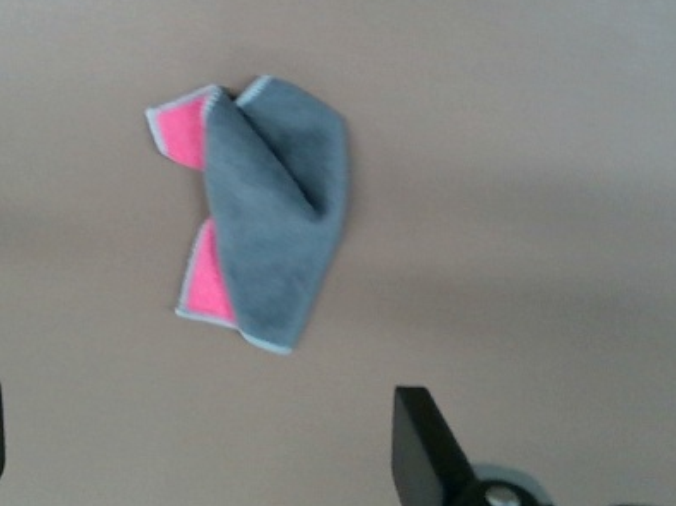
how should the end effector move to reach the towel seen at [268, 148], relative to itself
0.029 m right, 0.030 m up, 0.326 m forward

